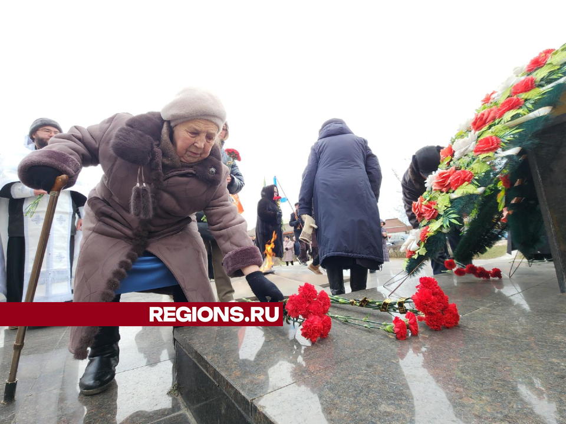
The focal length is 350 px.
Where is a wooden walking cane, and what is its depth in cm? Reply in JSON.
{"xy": [32, 282], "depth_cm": 124.3}
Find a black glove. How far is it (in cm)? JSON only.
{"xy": [263, 287], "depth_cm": 122.5}
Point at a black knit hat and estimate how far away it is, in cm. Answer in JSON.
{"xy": [43, 123], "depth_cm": 235.6}
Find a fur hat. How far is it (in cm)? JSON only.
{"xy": [194, 108], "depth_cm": 124.7}
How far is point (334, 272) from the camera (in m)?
2.015
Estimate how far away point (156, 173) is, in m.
1.267
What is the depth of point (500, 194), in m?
1.740
